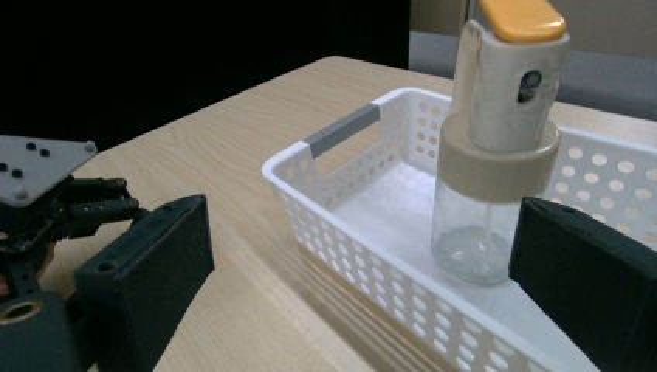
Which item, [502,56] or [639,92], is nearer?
[502,56]

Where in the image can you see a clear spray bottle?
(496, 146)

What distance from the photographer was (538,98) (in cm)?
14.8

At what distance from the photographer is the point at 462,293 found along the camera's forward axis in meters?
0.227

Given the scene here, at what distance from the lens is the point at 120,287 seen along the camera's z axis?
5.7 centimetres

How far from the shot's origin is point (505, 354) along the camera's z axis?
142 millimetres

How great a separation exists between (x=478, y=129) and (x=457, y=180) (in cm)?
3.0

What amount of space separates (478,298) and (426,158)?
0.498ft

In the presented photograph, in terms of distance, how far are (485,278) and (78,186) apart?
0.980 feet

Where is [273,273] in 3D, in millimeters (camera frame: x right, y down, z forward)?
(-42, 68, 262)

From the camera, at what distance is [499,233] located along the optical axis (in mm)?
194

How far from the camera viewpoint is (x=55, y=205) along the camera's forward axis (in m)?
0.232

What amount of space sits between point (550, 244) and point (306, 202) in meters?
0.142

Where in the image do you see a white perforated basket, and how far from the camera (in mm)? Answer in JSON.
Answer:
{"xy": [341, 175], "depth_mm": 294}

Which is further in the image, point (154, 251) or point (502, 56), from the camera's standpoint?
point (502, 56)

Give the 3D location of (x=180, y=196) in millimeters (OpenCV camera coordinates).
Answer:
(-157, 11, 359)

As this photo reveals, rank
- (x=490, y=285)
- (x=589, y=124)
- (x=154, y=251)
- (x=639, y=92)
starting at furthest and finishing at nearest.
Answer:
(x=639, y=92) → (x=589, y=124) → (x=490, y=285) → (x=154, y=251)

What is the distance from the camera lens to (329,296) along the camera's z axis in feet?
0.784

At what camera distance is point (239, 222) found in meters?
0.313
